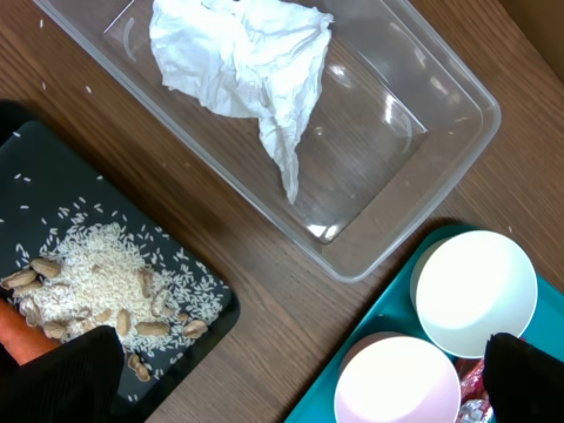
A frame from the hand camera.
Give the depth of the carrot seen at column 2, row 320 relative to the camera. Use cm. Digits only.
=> 34.3
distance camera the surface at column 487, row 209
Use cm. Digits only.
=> 38.8
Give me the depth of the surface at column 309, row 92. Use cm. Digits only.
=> 35.2
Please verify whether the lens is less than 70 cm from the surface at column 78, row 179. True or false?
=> true
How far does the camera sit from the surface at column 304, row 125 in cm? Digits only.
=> 35.9
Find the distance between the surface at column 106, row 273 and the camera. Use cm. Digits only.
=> 35.9
